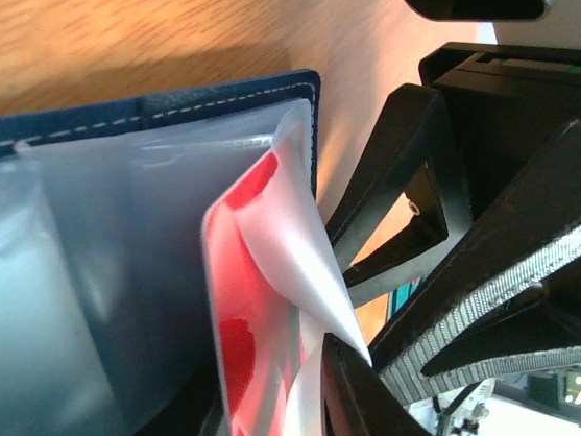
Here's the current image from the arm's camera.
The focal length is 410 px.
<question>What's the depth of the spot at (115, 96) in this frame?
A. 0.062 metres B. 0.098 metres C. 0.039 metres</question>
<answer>A</answer>
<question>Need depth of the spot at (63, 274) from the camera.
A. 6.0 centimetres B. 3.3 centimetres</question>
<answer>A</answer>
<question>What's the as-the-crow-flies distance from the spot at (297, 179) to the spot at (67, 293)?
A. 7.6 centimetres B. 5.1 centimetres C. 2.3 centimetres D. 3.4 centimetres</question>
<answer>B</answer>
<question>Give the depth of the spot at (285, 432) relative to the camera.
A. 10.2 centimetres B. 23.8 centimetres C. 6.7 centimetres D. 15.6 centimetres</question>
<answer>A</answer>
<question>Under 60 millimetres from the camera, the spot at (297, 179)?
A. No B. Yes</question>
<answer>A</answer>
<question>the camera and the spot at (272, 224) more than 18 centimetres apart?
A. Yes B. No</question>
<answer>B</answer>
